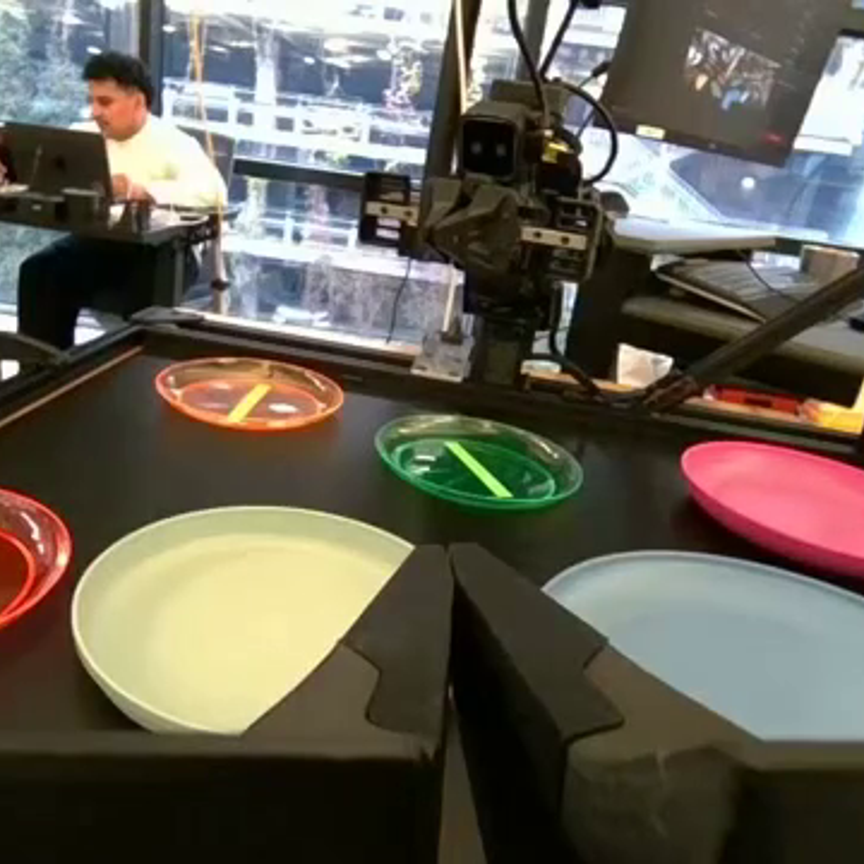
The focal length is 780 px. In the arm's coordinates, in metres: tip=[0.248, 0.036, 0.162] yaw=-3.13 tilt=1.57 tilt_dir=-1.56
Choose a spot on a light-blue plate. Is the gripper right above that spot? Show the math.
Light-blue plate: pixel (786, 651)
Where the gripper would land: below the picture
Gap right in the picture ≈ 0.244 m
Gap up in the picture ≈ 0.264 m
Picture right, in the arm's axes = (cos(yaw), sin(yaw)) = (cos(-3.13), sin(-3.13)) = (-1.000, -0.012)
Picture up, in the arm's axes = (-sin(yaw), cos(yaw)) = (0.012, -1.000)
Move = gap right × picture right + gap up × picture up = 0.244 × (-1.000, -0.012) + 0.264 × (0.012, -1.000) = (-0.241, -0.267) m
New position = tip + move = (0.248, 0.036) + (-0.241, -0.267) = (0.007, -0.231) m
Distance to move = √((-0.241)² + (-0.267)²) = 0.360 m
Lined up (within 0.02 m)? 0.360 ≥ 0.02, so no
